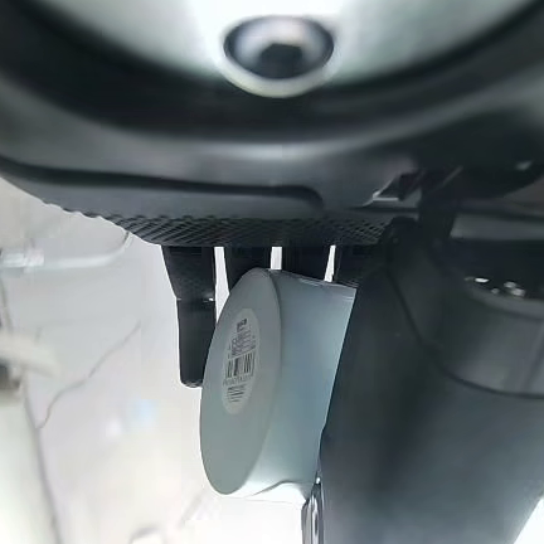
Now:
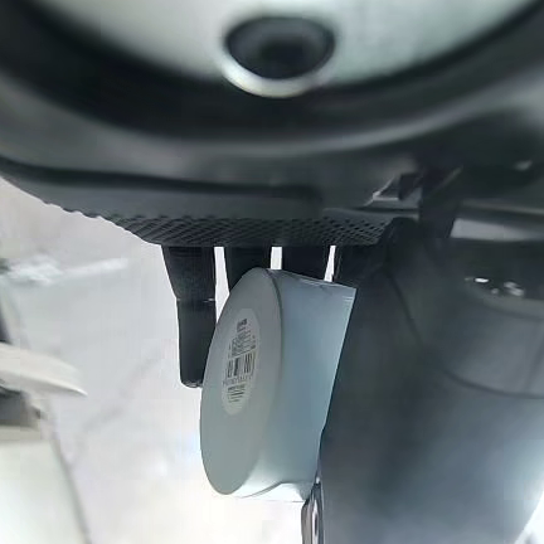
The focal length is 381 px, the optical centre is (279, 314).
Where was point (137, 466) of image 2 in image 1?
[98, 433]
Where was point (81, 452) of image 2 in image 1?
[51, 416]
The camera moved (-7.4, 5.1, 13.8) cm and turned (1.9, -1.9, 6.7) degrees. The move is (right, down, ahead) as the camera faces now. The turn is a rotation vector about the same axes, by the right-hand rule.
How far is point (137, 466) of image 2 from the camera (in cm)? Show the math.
Match in image 1: (98, 433)
Lens distortion: small
Without the rotation = (98, 433) rotated by (-1.9, 1.9, -6.7) degrees = (127, 465)
Shift in x = 127 - 137 = -10 px
Pixels from centre = 127 - 279 = -152 px
Depth = (focal length * move right - pixels from centre * move ahead) / shift = (381 * (-7.4) - (-152) * 13.8) / (-10) = (-2819.4 - (-2097.6)) / (-10) = -721.8 / (-10) = 72.2 cm
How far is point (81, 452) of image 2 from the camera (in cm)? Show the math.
Match in image 1: (51, 416)
Lens distortion: small
Without the rotation = (51, 416) rotated by (-1.9, 1.9, -6.7) degrees = (79, 453)
Shift in x = 79 - 81 = -2 px, too small to triangulate
Depth ≈ 69.7 cm
